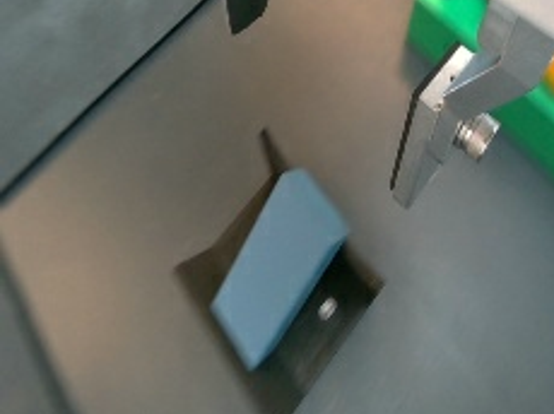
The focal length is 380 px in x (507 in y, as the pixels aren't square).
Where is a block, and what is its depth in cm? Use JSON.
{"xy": [299, 229], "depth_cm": 24.6}
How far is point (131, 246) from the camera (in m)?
0.336
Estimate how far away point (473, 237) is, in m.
0.322
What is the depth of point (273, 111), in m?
0.368
